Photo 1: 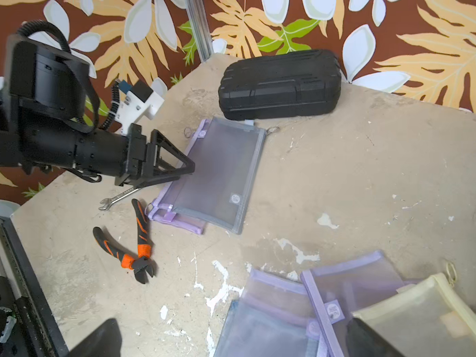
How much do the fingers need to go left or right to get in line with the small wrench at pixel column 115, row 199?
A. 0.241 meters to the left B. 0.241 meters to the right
A. 0.241 meters to the left

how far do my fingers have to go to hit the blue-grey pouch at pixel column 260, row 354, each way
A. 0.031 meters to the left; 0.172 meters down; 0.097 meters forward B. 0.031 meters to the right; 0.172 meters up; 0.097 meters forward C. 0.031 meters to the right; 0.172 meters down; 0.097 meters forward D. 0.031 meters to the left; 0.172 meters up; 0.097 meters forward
C. 0.031 meters to the right; 0.172 meters down; 0.097 meters forward

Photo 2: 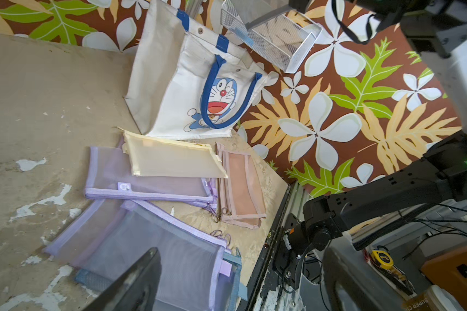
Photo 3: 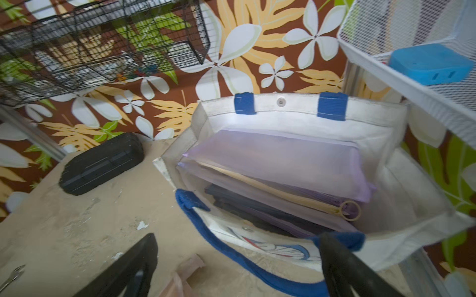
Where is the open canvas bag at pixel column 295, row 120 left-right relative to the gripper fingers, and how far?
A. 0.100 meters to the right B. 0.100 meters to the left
A. 0.100 meters to the right

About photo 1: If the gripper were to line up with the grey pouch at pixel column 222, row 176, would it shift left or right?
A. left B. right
A. left

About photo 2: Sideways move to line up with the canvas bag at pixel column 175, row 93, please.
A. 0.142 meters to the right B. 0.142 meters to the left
B. 0.142 meters to the left

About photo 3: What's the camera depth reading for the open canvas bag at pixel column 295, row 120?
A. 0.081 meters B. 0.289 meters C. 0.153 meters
B. 0.289 meters

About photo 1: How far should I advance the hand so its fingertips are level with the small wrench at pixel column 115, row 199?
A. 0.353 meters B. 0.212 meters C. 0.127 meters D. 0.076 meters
A. 0.353 meters

